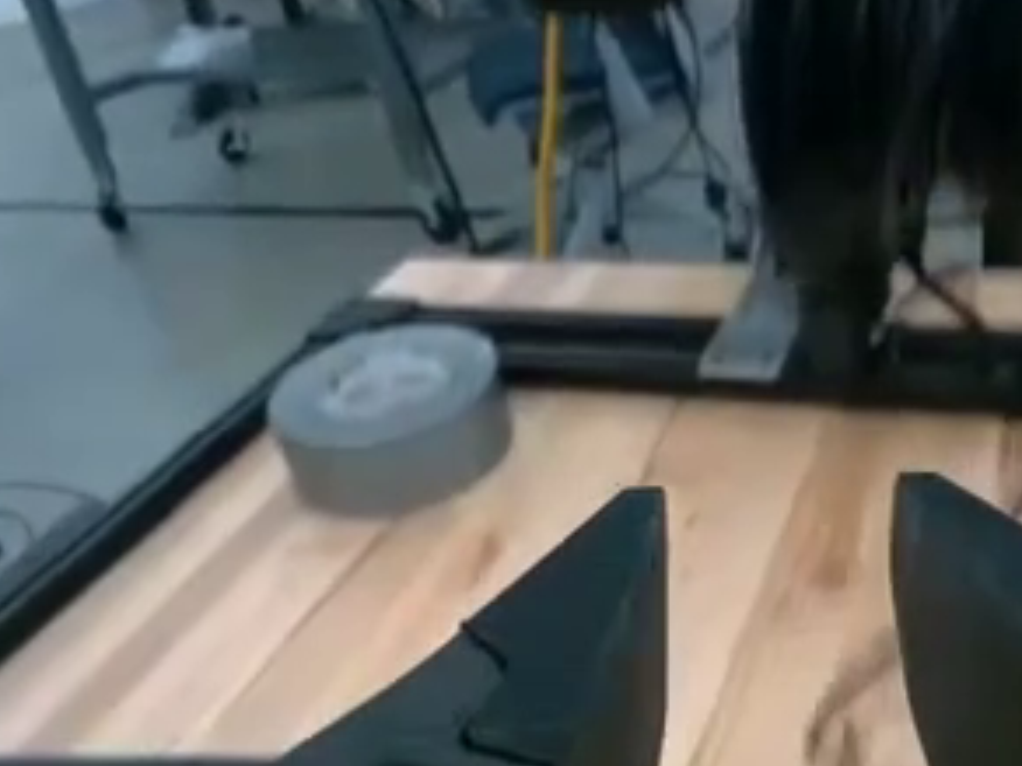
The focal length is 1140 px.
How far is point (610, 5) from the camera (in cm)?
25.7
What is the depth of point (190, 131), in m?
4.163
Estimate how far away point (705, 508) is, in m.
0.631
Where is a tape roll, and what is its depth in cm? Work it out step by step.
Pixel: (390, 417)
Edge pixels: (280, 445), (502, 396)
Size in the image = sqrt((502 - 280)^2 + (445 - 396)^2) = 227 px
Actual size ≈ 13.1 cm
Depth = focal length * actual size / size in the image = 1140 * 13.1 / 227 = 65.8 cm
